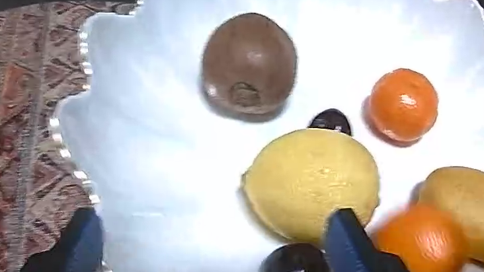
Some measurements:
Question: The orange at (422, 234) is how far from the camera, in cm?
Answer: Approximately 15.2 centimeters.

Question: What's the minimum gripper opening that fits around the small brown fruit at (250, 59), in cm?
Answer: 5.2 centimeters or so.

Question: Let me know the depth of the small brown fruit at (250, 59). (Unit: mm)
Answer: Roughly 213 millimeters from the viewpoint.

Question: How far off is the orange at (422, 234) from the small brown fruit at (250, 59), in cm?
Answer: Approximately 12.3 centimeters.

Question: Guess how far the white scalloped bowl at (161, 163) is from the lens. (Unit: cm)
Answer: Its depth is about 20.8 centimeters.

